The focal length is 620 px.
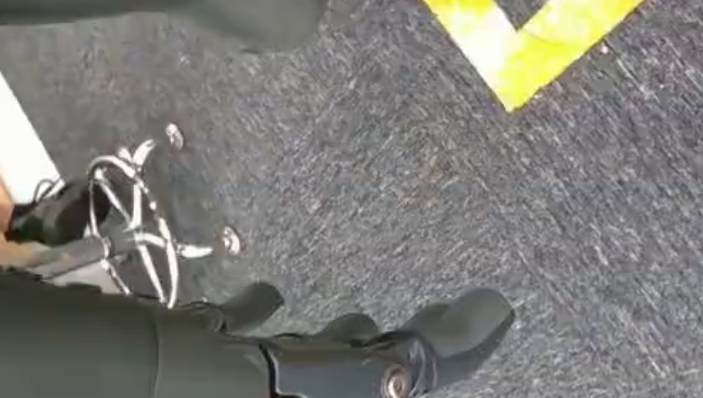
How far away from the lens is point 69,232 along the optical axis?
115.8 centimetres

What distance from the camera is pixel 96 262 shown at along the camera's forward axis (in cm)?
110.1

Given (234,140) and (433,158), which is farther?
(234,140)

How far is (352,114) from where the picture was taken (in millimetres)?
795

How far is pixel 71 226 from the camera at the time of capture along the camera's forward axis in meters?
1.16

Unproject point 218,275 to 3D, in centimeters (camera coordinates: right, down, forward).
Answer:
(-23.9, 13.7, 109.5)

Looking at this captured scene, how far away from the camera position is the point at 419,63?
708mm

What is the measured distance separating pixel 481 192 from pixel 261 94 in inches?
14.59

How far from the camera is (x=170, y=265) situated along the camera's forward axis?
1.06m

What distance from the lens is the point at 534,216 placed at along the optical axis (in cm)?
66.4

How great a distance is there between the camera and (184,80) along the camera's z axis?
3.328 feet

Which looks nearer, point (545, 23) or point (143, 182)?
point (545, 23)

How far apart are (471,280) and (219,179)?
0.47m

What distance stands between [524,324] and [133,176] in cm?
72.9

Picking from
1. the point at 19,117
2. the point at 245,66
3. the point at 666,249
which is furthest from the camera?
the point at 19,117

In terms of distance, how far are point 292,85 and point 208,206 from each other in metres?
0.32

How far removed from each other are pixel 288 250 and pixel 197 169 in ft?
0.77

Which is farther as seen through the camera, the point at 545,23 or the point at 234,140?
the point at 234,140

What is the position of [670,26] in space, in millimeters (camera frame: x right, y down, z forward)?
(271, -146, 534)

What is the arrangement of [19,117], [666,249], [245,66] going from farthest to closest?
1. [19,117]
2. [245,66]
3. [666,249]

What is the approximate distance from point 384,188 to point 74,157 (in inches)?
33.93

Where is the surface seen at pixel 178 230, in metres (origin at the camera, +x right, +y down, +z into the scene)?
(-0.324, 0.060, 1.144)

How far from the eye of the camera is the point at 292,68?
33.22 inches
